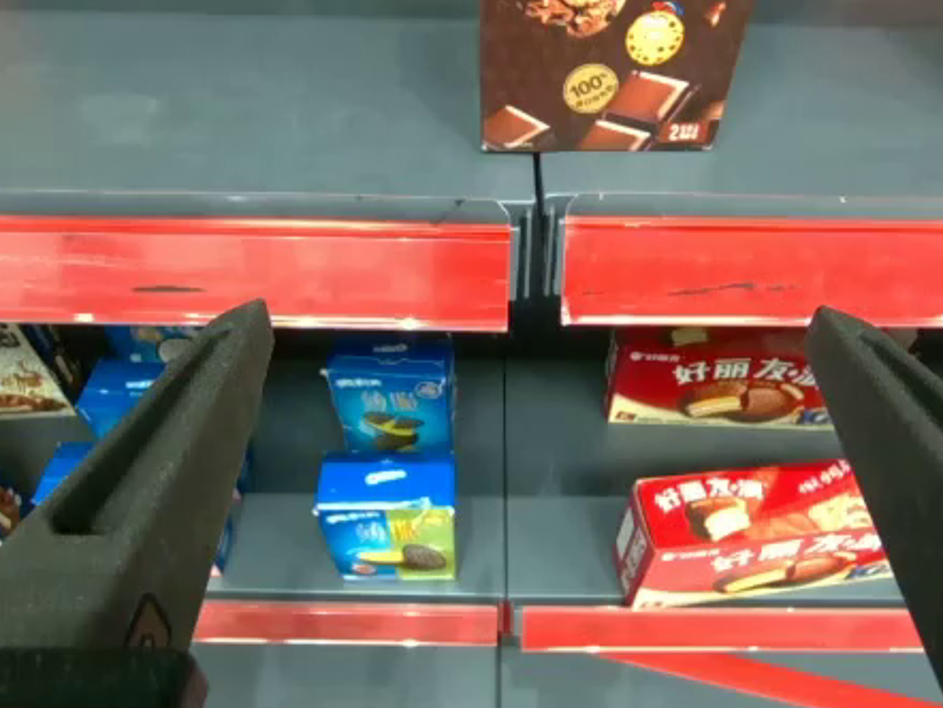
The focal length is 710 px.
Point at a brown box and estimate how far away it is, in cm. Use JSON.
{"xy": [615, 54], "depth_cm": 24.0}
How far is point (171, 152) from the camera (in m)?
0.274
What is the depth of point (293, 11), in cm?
35.1
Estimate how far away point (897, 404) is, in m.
0.096
